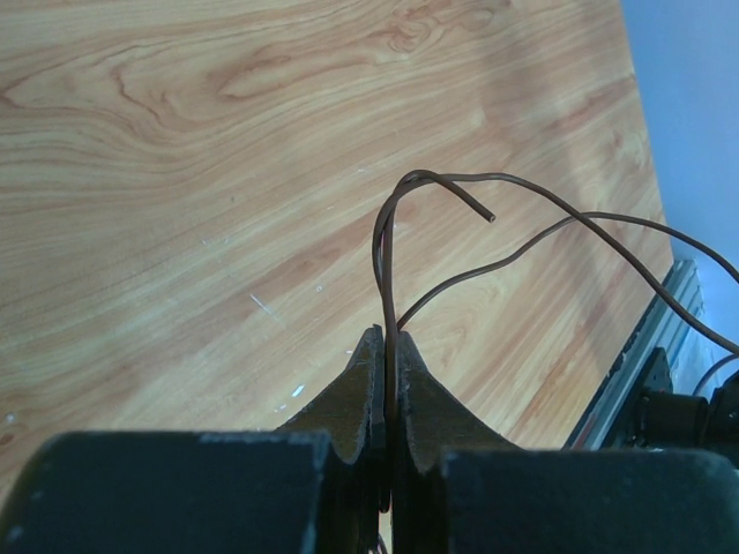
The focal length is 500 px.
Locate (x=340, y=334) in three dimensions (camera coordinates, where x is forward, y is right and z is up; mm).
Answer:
(276, -16, -31)

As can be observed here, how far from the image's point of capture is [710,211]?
68.0 centimetres

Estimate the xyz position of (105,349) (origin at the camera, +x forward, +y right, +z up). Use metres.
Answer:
(0.198, -0.103, -0.028)

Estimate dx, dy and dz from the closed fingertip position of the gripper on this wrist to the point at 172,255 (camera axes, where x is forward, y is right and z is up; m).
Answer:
(0.068, -0.090, 0.028)

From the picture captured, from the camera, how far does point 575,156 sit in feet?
1.571

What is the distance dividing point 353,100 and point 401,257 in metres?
0.097

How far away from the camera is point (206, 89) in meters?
0.230

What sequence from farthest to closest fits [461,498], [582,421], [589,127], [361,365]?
[589,127]
[582,421]
[361,365]
[461,498]

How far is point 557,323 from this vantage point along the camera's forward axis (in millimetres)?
440

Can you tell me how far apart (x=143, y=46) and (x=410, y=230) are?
172 mm

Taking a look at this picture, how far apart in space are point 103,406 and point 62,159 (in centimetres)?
9.5

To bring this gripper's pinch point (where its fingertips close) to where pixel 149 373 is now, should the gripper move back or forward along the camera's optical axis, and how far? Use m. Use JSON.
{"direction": "forward", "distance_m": 0.060}

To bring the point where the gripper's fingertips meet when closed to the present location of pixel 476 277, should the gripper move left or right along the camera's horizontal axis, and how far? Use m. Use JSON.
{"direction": "right", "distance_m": 0.073}

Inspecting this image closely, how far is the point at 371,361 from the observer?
0.112 m

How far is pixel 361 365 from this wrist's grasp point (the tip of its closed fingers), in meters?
0.040

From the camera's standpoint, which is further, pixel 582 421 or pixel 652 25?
pixel 652 25

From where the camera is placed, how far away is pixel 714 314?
0.744 metres

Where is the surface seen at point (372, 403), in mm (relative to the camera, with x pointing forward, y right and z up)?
(89, 1, -23)

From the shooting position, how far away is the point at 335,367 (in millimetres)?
273

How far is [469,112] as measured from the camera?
0.364 metres

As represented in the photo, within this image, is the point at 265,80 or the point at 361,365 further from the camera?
the point at 265,80

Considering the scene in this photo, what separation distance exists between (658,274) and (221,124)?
59.3 cm

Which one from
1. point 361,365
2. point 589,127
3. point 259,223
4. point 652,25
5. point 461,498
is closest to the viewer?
point 461,498

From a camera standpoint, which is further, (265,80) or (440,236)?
(440,236)

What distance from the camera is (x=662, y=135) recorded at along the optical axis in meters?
0.674

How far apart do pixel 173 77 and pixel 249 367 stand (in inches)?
5.27

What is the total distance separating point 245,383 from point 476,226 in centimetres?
20.6
